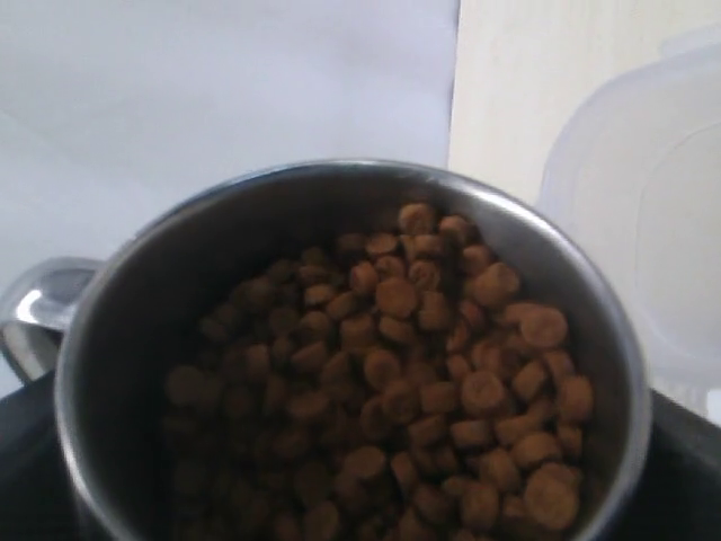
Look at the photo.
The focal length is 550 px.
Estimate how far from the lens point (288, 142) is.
43.7 cm
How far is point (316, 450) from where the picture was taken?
7.2 cm
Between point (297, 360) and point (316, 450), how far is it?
2.0 cm
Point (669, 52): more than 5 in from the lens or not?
yes
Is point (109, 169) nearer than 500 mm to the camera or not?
yes
